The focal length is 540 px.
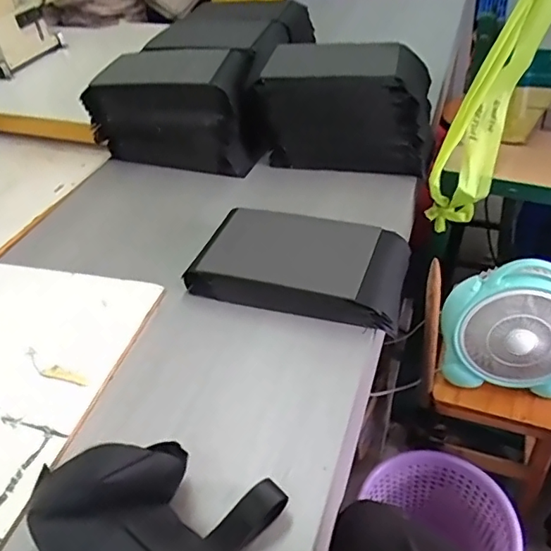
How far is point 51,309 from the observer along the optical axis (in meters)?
0.74

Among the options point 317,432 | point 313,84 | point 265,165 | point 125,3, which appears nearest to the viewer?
point 317,432

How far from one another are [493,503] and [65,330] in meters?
0.79

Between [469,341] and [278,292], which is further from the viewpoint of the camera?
[469,341]

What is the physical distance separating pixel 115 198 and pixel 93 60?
703 mm

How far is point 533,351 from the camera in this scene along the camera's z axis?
0.87 meters

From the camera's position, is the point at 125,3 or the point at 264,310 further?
the point at 125,3

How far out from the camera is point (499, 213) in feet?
5.42

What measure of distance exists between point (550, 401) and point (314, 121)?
616 mm

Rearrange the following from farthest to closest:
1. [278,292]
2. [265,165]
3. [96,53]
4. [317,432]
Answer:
[96,53]
[265,165]
[278,292]
[317,432]

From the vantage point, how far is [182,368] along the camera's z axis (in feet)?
2.12

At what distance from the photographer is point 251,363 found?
0.65 metres

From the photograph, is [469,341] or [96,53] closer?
[469,341]

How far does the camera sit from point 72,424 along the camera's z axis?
1.949ft

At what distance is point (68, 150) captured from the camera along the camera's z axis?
1115mm

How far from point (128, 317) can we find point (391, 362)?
28.63 inches

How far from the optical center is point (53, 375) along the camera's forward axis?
25.41 inches

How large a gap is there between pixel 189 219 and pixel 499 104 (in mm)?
552

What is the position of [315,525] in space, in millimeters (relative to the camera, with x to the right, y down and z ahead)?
(37, 235, 507)

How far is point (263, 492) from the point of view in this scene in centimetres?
50.1

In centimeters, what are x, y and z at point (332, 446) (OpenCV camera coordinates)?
(6.0, 17.8, 56.3)

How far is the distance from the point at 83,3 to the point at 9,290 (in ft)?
6.26

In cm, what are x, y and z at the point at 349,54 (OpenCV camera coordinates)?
(12.2, -36.4, 88.8)
